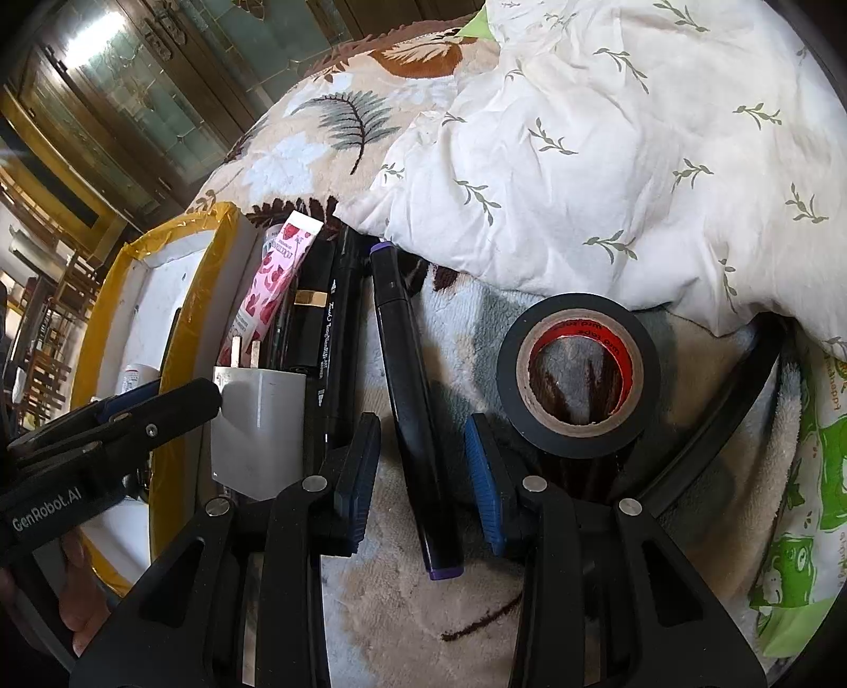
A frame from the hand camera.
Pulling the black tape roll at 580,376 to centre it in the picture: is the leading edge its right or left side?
left
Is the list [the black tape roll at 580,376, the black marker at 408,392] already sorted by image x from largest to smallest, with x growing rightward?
yes
